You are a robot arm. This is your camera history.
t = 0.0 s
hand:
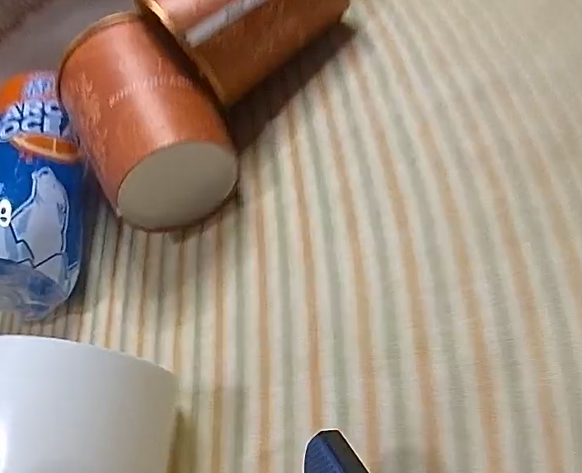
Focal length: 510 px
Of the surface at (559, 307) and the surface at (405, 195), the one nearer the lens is the surface at (559, 307).
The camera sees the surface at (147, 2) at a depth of 20.0 centimetres.
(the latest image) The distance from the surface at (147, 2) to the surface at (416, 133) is 12.4 centimetres.
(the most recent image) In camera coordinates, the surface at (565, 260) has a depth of 14.7 centimetres.
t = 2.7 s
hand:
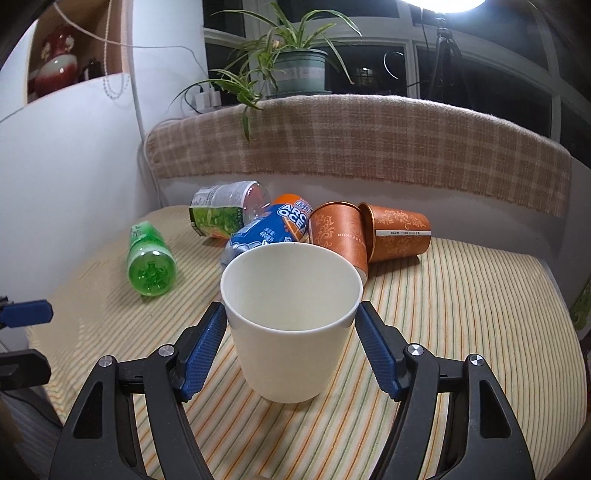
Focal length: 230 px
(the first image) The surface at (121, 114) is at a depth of 18.7 centimetres.
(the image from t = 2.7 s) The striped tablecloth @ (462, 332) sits 16.2 centimetres from the camera.
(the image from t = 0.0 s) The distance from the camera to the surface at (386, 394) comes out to 15.1 centimetres.
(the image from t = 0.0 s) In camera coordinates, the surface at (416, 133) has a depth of 19.5 centimetres.
